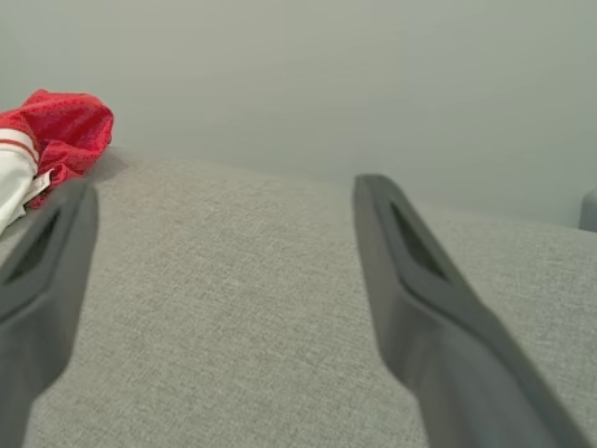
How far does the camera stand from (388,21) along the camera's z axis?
0.661 m

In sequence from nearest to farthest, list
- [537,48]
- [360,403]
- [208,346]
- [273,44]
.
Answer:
[360,403] < [208,346] < [537,48] < [273,44]

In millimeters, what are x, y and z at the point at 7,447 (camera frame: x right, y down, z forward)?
(-32, 25, 71)

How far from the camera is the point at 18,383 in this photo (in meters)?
0.075

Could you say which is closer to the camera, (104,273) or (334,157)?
(104,273)

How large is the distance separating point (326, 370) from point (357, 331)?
2.8cm

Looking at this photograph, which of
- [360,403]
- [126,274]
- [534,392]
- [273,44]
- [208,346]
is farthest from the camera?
[273,44]

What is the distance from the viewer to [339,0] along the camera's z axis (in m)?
0.673

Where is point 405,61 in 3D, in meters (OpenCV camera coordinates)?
(0.111, -0.171, 0.676)

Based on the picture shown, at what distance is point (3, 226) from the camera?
0.407 metres

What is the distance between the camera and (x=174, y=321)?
32.7 cm

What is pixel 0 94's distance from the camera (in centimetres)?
104.5

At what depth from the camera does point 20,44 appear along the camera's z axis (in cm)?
95.4

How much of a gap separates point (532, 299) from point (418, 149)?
0.413 m

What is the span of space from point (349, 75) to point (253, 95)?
136 mm

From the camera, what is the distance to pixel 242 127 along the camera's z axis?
82.8cm

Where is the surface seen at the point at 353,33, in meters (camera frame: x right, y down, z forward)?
(0.060, -0.206, 0.685)

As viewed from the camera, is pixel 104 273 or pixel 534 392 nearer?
pixel 534 392

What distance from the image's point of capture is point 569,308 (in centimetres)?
32.5

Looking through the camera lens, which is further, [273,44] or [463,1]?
[273,44]

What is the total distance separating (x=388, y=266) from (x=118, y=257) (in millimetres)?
311

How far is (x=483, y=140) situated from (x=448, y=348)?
635 millimetres

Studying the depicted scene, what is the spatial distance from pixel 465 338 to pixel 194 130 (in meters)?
0.817
